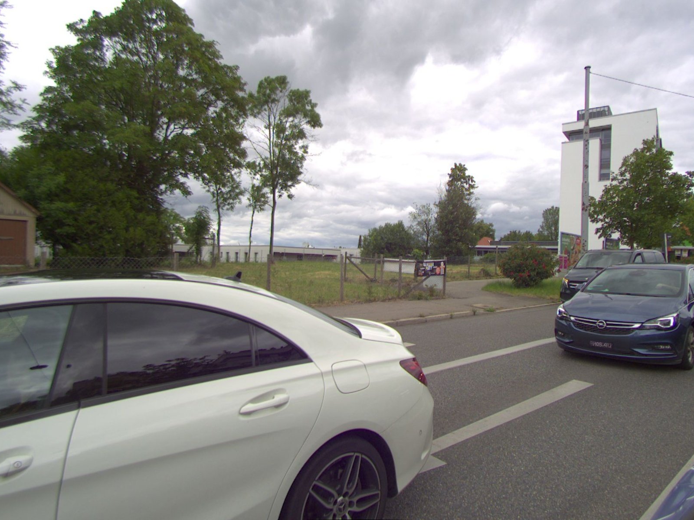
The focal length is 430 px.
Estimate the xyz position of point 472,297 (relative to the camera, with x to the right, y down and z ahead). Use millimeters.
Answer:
(4445, 1276, 15127)

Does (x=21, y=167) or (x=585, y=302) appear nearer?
(x=585, y=302)

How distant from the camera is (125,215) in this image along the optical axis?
22.7 meters

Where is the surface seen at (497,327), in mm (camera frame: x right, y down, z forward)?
(3203, 1387, 9051)

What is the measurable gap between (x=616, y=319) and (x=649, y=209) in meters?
23.6

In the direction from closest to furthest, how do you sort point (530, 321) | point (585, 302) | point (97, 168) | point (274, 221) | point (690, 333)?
point (690, 333), point (585, 302), point (530, 321), point (97, 168), point (274, 221)

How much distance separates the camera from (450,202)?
192ft

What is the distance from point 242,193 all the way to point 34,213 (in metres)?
19.9

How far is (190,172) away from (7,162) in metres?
9.88

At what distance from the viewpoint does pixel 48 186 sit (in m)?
19.8

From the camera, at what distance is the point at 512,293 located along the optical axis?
16552 mm

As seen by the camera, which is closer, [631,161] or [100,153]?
[100,153]

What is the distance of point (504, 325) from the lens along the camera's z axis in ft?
30.9

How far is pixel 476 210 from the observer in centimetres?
5779

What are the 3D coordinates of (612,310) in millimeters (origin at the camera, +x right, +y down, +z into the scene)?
(3757, 692, 5992)

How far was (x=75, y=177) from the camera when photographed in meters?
21.0

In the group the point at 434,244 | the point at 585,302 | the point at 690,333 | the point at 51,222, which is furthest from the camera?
the point at 434,244

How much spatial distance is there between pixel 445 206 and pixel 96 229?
45.5 metres

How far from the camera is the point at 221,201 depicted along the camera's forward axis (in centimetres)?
3860

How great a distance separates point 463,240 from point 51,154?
4932 cm

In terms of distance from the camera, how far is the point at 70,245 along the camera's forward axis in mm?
21637

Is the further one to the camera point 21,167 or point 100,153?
point 100,153

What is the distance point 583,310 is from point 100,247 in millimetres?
22326
